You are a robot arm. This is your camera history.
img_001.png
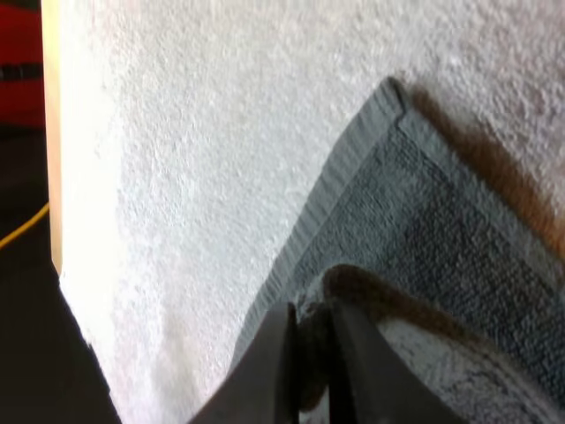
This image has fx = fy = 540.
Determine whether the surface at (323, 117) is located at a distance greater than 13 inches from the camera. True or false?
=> False.
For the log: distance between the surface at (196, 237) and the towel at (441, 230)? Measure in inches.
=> Approximately 7.5 inches.
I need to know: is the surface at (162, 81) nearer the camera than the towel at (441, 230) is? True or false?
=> False.
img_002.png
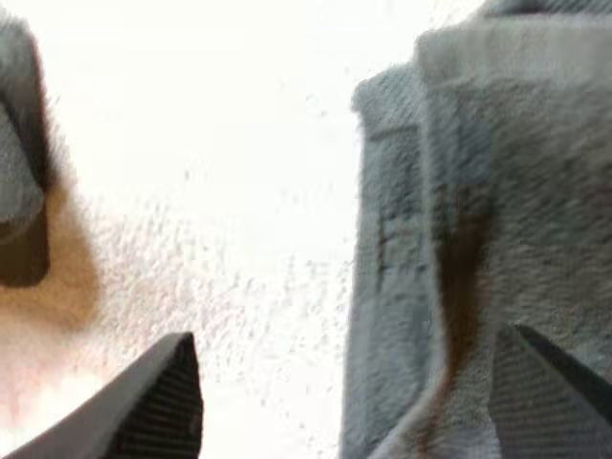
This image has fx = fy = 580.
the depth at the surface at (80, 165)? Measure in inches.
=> Approximately 12.3 inches.
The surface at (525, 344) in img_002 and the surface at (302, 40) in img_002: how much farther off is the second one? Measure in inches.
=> Approximately 4.8 inches.
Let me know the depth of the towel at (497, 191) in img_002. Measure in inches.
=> Approximately 7.1 inches.
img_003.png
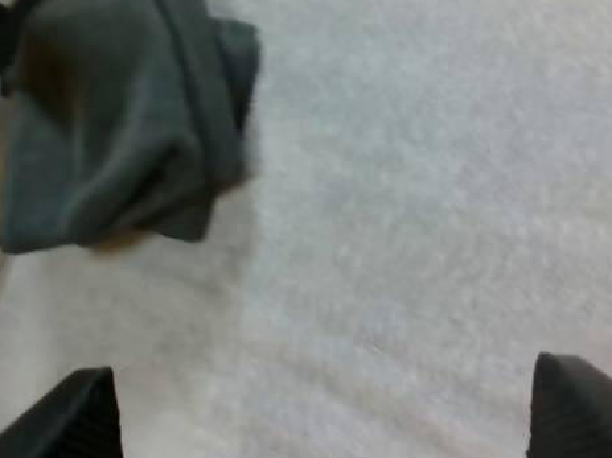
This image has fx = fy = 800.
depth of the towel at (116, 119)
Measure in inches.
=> Approximately 19.9 inches.
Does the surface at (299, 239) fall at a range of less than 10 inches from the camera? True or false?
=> False.
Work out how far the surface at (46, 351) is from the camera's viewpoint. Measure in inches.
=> Approximately 22.7 inches.
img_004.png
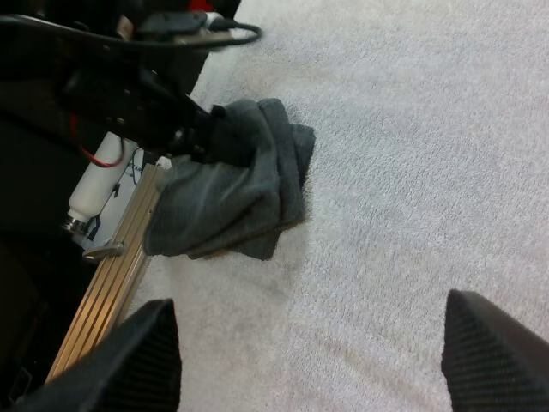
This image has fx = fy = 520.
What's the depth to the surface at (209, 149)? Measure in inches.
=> Approximately 19.1 inches.
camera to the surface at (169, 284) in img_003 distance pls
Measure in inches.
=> Approximately 20.7 inches.
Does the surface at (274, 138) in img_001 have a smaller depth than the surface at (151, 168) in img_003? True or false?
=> True.
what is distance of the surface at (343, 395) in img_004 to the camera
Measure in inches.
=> Approximately 16.9 inches.
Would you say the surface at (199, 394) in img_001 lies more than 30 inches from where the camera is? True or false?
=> False.
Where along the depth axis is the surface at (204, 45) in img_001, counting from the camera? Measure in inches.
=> Approximately 10.8 inches.
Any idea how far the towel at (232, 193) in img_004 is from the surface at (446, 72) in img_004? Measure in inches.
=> Approximately 9.0 inches.
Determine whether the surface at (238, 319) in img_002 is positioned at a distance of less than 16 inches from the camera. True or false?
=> True.
